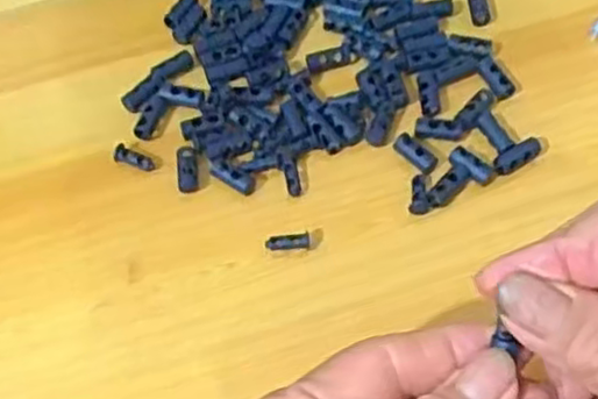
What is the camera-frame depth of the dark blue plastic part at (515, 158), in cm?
30.0
